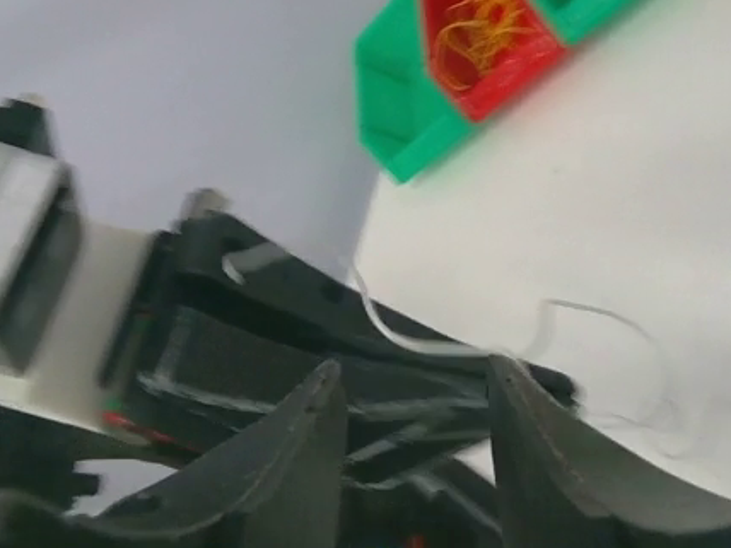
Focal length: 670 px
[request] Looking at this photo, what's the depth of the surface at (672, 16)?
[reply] Approximately 0.501 m
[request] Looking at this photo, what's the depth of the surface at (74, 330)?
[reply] Approximately 0.188 m
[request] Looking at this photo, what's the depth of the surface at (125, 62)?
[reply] Approximately 0.735 m
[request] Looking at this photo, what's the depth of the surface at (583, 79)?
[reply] Approximately 0.568 m
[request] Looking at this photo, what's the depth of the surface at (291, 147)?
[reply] Approximately 0.845 m
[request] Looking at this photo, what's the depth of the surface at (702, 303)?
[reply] Approximately 0.430 m
